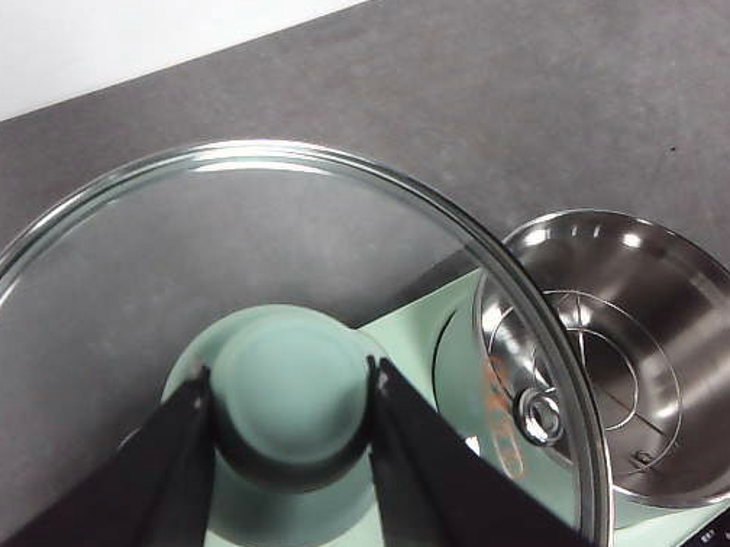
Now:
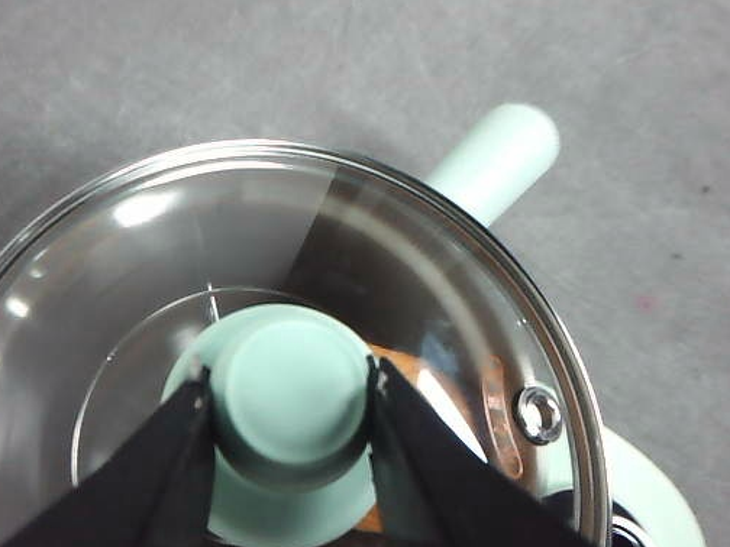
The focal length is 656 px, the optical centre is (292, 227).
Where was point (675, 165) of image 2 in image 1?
out of view
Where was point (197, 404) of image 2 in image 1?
on the gripper
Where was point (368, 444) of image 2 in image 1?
moved
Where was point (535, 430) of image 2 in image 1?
moved
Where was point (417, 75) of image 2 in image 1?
[704, 220]
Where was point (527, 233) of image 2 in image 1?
out of view
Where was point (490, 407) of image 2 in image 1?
moved
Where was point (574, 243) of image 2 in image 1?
out of view
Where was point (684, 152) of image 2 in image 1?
out of view
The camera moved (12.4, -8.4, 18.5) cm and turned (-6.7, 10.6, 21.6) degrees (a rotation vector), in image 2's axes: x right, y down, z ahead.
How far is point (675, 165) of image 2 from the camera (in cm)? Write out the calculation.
Match in image 1: out of view, so can't triangulate
Estimated depth: about 38.9 cm
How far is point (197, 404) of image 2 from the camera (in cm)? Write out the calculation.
Match in image 1: it moves with the camera, so can't triangulate
Estimated depth: about 10.5 cm
